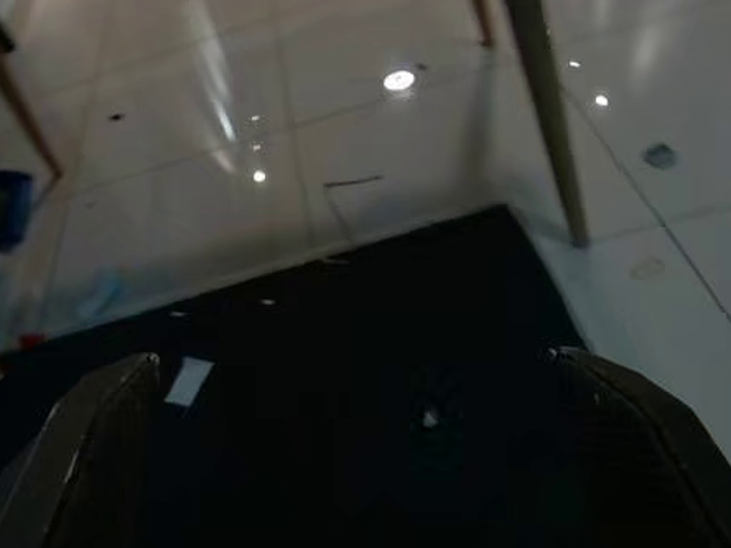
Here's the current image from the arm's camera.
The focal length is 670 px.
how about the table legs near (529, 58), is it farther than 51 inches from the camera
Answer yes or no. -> No.
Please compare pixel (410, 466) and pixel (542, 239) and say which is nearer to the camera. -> Pixel (410, 466).
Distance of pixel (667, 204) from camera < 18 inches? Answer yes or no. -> No.
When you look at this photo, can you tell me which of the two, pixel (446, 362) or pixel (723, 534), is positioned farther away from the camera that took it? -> Pixel (446, 362).
